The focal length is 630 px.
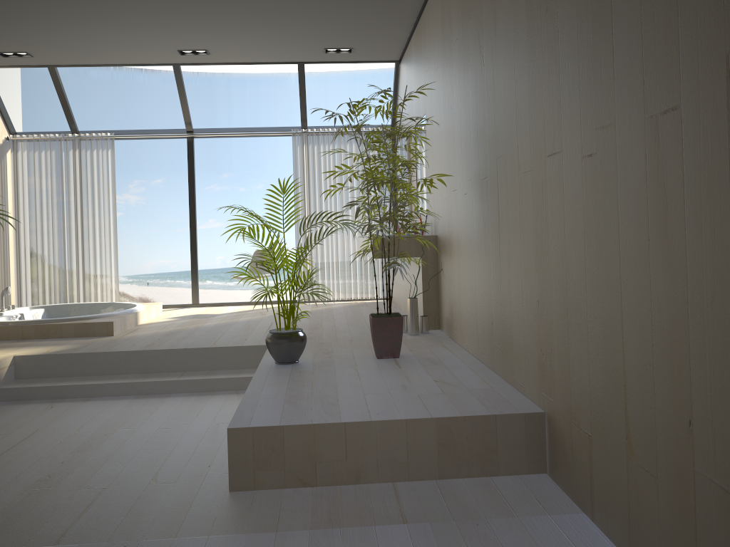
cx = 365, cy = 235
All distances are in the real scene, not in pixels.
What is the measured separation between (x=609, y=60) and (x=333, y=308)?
532 cm

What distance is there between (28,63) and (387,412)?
19.8ft

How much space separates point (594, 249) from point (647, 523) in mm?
863

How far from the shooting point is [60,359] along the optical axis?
4579mm

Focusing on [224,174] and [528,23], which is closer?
[528,23]

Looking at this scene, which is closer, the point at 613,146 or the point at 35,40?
the point at 613,146

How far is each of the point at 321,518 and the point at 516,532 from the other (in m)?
0.70

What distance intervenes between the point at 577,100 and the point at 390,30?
13.5 feet

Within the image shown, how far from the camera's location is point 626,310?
1.96m

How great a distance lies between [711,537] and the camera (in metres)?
1.56

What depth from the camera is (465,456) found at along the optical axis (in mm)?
2685

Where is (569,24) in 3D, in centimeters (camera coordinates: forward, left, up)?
(233, -76, 78)

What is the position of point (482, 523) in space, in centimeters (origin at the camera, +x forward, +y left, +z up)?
(226, -42, -103)

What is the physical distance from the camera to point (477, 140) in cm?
373

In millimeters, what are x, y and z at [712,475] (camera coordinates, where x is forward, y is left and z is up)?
(1547, -852, -588)

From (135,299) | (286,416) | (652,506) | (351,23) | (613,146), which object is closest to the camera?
(652,506)

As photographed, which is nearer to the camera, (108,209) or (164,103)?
(108,209)

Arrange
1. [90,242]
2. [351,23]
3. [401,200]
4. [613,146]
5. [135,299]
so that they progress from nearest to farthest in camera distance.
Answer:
[613,146] < [401,200] < [351,23] < [90,242] < [135,299]

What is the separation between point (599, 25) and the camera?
2081 mm

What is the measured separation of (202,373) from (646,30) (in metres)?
3.75

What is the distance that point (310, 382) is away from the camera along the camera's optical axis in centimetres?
342

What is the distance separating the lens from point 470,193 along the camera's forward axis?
3952 mm

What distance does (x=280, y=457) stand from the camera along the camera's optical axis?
2.63 m
